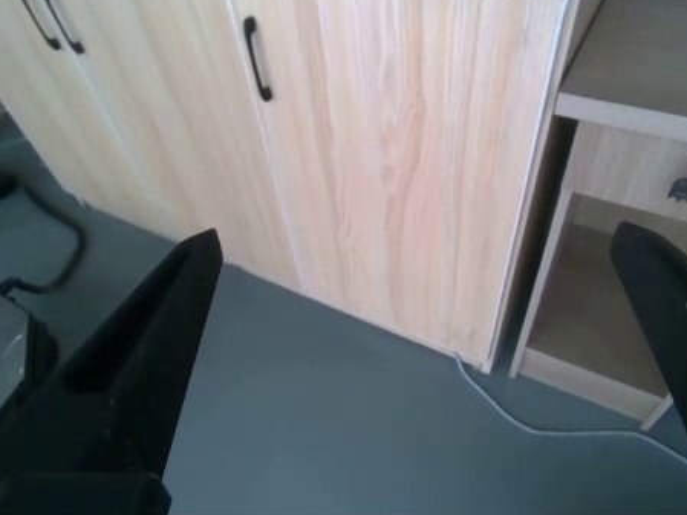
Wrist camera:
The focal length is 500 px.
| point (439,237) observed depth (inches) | 30.1 |
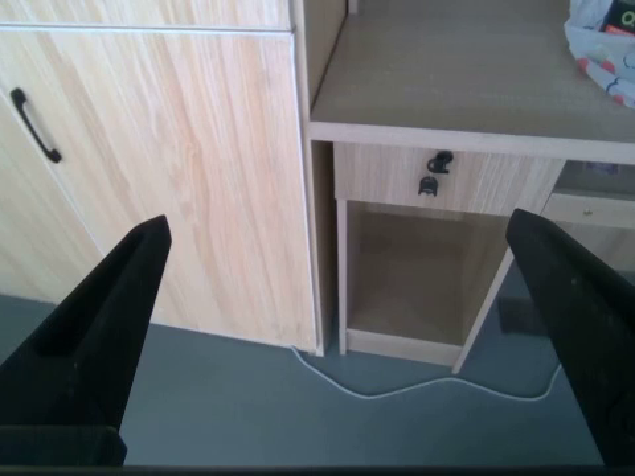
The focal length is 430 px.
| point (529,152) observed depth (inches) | 19.9 |
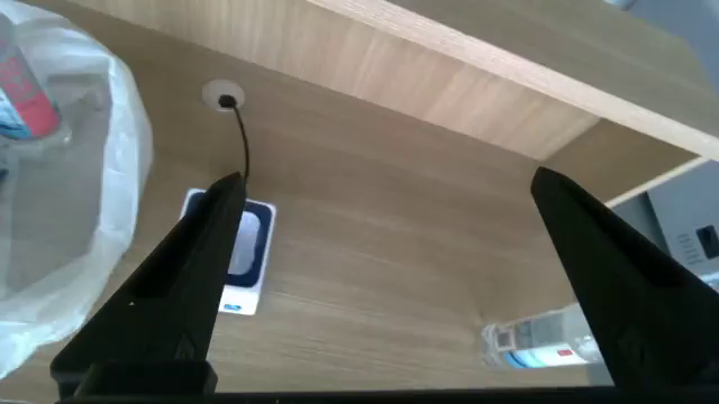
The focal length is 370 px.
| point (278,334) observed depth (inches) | 16.3 |
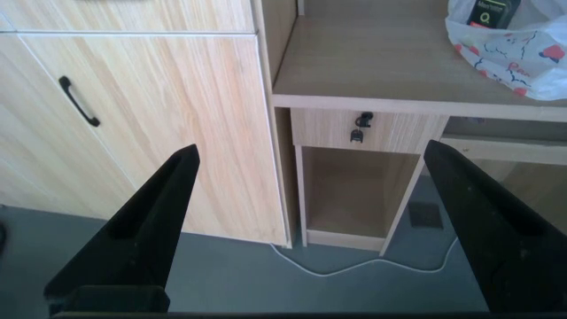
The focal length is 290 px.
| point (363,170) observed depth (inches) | 40.8 |
